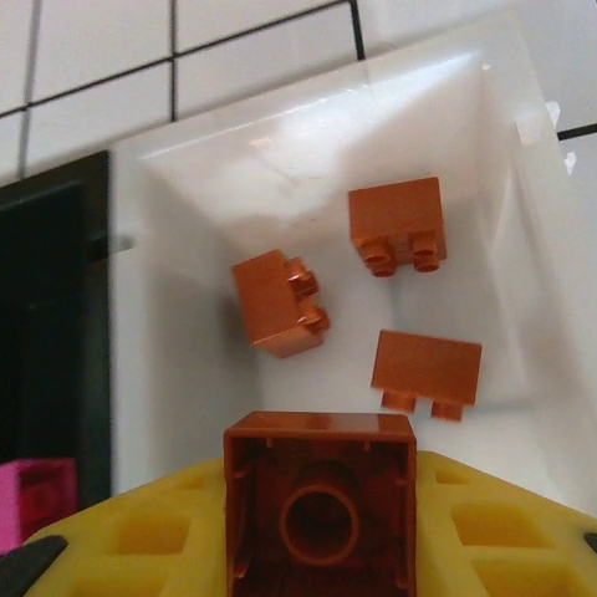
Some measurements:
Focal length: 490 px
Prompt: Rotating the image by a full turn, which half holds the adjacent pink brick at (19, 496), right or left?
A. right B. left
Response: B. left

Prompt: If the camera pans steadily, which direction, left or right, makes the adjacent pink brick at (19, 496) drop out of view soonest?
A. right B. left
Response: A. right

